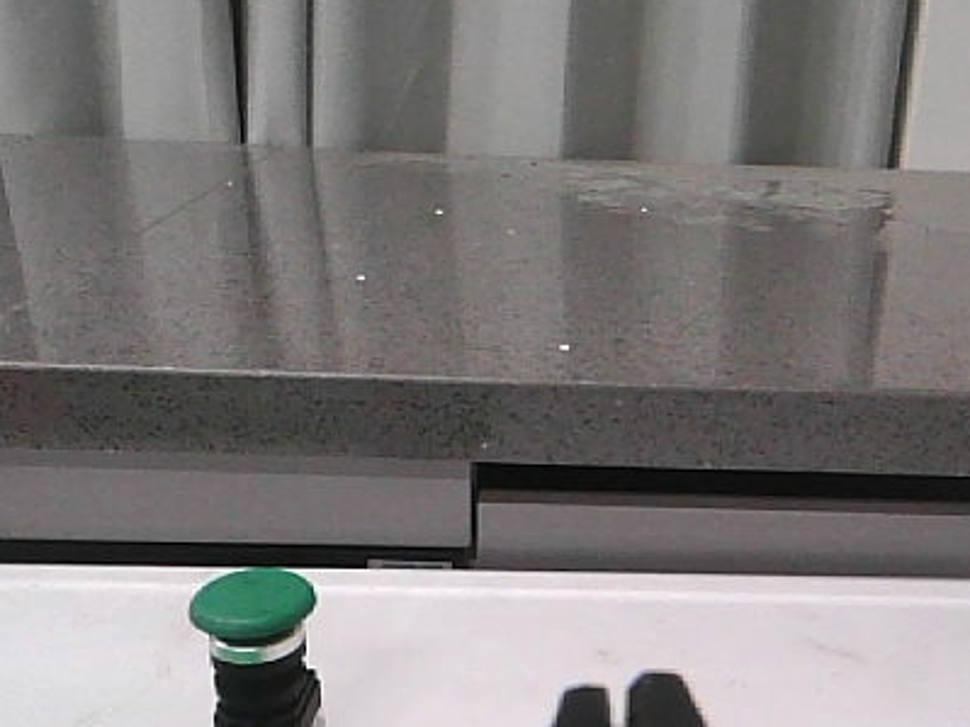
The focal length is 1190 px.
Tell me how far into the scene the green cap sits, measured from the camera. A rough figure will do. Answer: About 15 in.
